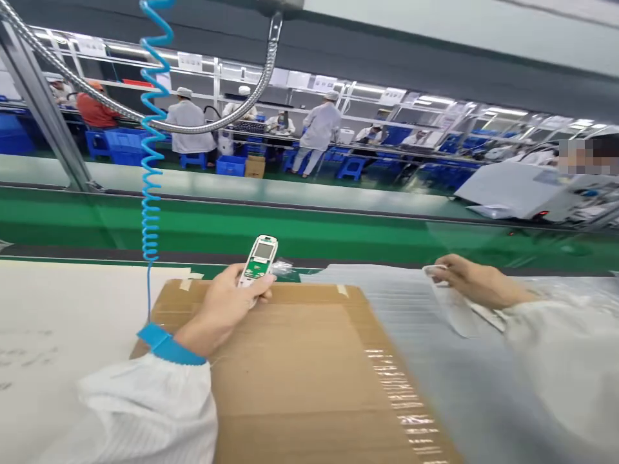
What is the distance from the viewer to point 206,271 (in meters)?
0.355

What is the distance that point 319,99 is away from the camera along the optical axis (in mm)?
3214

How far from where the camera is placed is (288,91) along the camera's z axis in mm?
3223

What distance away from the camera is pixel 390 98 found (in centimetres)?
368.3

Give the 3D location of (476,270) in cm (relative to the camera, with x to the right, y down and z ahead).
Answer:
(24.6, 7.8, 38.4)

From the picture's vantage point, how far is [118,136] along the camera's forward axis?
2.362m

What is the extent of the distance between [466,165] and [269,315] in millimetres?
8271

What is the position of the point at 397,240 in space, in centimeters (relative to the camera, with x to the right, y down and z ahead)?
(54.8, 7.0, 150.2)

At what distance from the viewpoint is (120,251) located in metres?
0.563

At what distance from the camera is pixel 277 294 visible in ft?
1.169

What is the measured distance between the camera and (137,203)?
2.032 ft

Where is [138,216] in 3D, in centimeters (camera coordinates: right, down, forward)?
(-66.8, -8.0, 65.4)

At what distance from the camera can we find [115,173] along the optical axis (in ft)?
4.194

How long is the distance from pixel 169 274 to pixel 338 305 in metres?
0.312
